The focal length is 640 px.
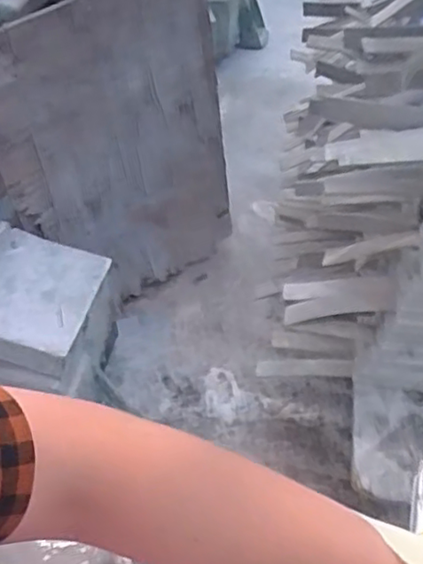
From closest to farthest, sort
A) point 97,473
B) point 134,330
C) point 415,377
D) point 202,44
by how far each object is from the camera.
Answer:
point 97,473 → point 415,377 → point 202,44 → point 134,330

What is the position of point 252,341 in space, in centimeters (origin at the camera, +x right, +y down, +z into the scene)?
(9.9, 15.0, 160.9)

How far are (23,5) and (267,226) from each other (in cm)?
89.7

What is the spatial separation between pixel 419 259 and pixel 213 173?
2.562 feet

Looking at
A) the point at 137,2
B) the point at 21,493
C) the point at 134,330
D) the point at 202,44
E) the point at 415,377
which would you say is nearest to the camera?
the point at 21,493

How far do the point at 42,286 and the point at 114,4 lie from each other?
0.578m

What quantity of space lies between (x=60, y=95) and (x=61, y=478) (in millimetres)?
1137

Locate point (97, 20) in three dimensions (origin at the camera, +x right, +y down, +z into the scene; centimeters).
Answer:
(-22.7, -51.4, 125.1)

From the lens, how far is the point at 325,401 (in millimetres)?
1501

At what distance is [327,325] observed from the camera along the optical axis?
118.0cm

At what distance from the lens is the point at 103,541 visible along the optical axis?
29.0cm

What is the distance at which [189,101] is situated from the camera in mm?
1510

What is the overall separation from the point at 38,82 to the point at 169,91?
338 millimetres

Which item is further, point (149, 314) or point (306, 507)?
point (149, 314)

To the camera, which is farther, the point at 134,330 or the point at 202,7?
the point at 134,330

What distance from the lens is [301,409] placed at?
4.969 feet

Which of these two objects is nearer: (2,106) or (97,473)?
(97,473)

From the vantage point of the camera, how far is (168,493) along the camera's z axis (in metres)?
0.283

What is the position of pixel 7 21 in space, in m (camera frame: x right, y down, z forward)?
(-0.386, -0.491, 1.181)

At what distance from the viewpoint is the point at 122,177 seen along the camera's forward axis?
1.528 metres

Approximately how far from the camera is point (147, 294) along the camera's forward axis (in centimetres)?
171.8

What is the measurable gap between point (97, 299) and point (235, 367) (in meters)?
0.442

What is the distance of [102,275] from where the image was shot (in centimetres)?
131.1
